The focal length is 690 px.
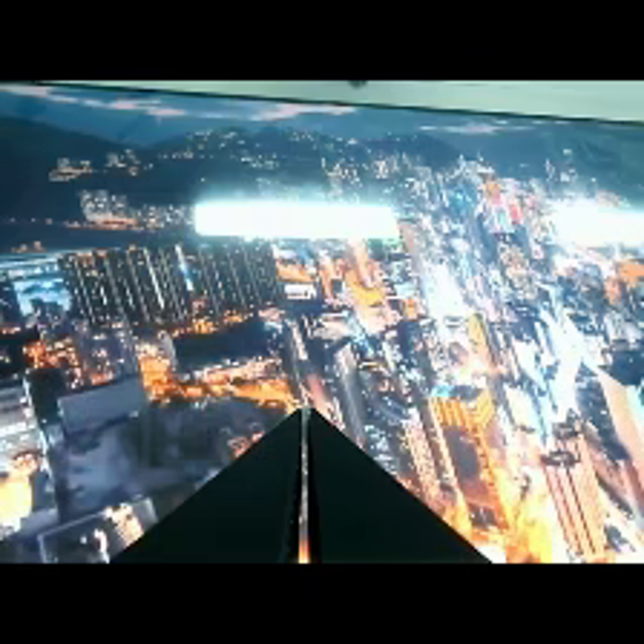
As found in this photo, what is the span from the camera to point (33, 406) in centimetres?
63.7

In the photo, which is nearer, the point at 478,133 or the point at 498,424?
the point at 498,424

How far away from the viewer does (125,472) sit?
62.1 centimetres

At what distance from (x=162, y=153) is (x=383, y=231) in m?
0.299

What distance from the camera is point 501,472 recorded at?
695 mm

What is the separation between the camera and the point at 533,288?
862mm

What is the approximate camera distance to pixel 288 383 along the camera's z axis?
2.332 ft

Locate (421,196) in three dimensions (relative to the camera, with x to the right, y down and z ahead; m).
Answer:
(0.163, -0.183, 0.929)

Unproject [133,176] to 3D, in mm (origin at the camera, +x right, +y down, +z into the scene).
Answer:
(-203, -191, 846)

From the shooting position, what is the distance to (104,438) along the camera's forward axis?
63.5cm

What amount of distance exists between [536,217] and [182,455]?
0.597m

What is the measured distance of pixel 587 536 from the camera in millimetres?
670

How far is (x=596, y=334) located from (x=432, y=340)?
21.7cm

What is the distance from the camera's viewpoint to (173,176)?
0.860 meters

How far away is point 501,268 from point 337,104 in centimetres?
35.4

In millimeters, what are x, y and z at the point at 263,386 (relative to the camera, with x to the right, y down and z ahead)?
(-37, 55, 702)

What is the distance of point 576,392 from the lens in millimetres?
776

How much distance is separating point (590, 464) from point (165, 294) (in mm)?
484

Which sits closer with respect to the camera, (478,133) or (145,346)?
(145,346)

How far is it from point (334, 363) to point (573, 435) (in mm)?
267
